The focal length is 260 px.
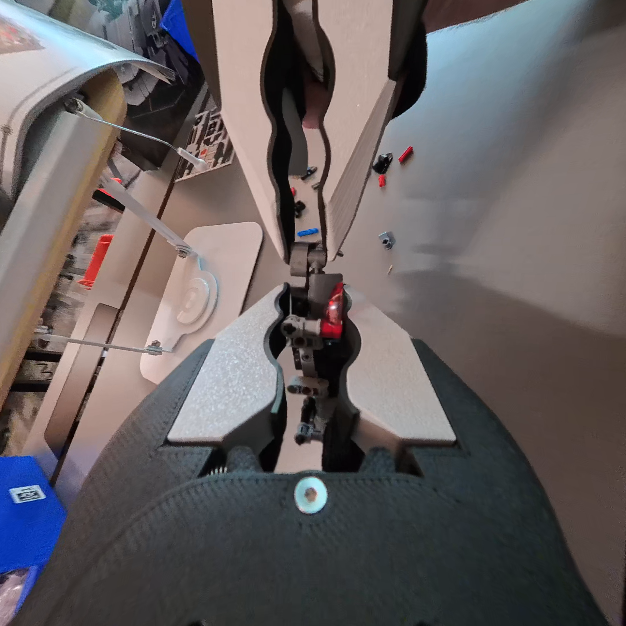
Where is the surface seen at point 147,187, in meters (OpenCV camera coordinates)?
(-0.344, -0.260, 0.546)

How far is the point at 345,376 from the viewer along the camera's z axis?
7.9 cm

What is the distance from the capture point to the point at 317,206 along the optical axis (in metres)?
0.288

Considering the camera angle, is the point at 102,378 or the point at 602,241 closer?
the point at 602,241

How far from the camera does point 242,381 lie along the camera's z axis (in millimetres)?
77

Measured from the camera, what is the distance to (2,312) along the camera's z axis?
6.62 inches

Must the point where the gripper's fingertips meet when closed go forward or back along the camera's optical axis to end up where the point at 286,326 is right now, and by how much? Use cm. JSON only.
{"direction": "back", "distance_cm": 4.4}

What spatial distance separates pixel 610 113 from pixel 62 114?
37.8 centimetres

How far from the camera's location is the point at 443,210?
0.215 meters

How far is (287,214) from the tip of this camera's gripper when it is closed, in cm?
4.9

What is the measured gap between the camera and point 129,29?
1.426 feet

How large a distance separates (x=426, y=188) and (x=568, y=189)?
0.093m

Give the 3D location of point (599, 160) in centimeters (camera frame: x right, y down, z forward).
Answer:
(18.7, -9.9, 17.1)

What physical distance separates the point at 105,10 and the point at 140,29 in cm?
4.8

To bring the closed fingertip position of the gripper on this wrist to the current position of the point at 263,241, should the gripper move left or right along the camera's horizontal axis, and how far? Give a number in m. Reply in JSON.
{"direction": "left", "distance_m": 0.059}

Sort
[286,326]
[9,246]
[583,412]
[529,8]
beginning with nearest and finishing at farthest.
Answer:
[286,326], [583,412], [9,246], [529,8]

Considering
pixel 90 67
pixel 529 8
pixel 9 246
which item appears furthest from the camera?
pixel 529 8

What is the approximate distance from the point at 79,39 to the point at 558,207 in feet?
1.302

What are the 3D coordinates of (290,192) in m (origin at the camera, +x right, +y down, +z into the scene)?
(-0.010, -0.052, 0.113)

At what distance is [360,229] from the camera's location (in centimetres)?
25.1

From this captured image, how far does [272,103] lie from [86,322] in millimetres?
598

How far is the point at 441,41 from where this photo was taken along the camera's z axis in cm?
26.4

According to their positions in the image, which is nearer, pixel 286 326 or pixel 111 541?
pixel 111 541

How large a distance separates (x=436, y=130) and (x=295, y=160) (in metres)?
0.183

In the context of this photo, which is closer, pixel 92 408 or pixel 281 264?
pixel 281 264

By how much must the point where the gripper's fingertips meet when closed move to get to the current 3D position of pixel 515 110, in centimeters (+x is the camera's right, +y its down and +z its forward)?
(16.0, -14.5, 5.6)

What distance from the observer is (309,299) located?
11.7 cm
